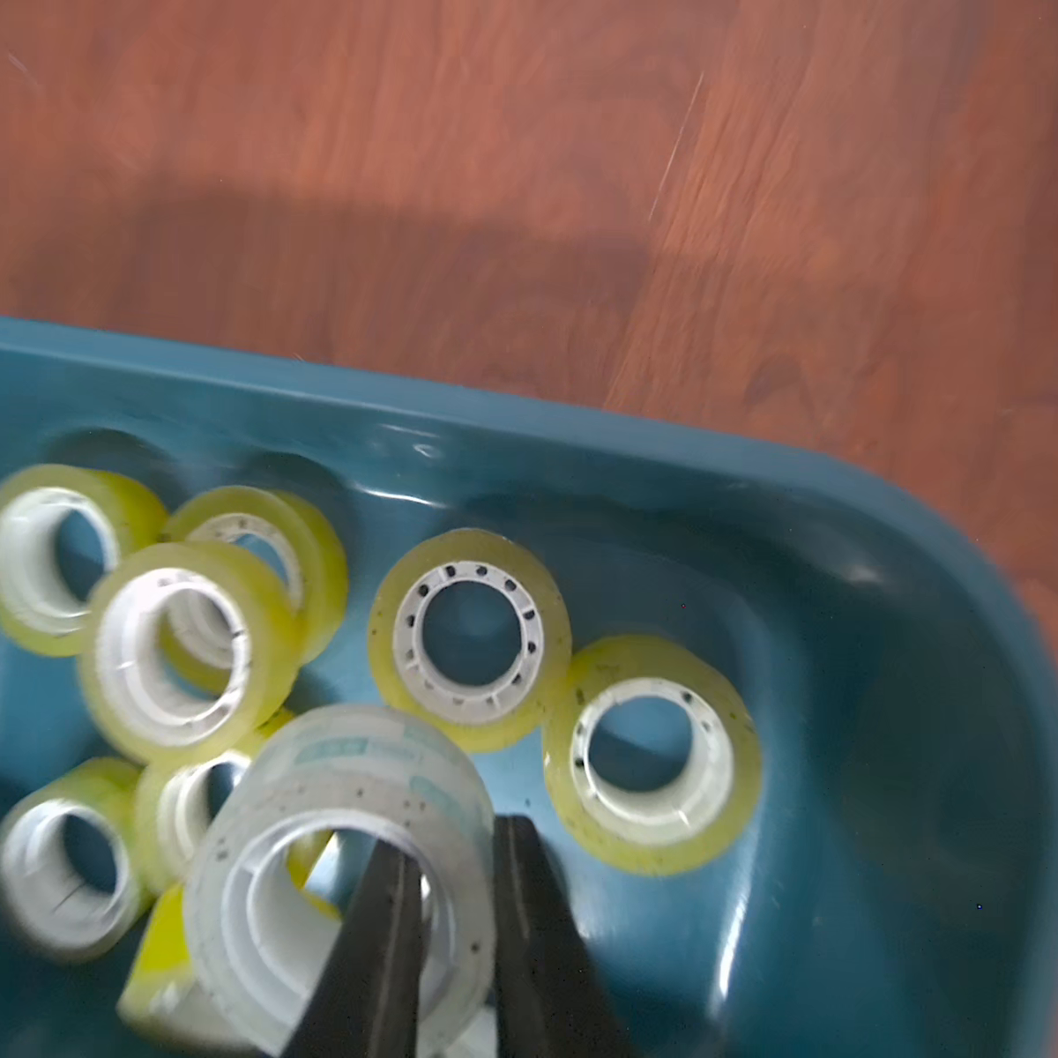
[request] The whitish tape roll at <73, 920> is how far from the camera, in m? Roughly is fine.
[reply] 0.16 meters.
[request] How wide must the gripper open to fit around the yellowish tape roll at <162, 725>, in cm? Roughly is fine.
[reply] 5 centimeters.
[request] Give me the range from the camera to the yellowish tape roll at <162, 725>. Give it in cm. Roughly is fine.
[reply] 14 centimeters.
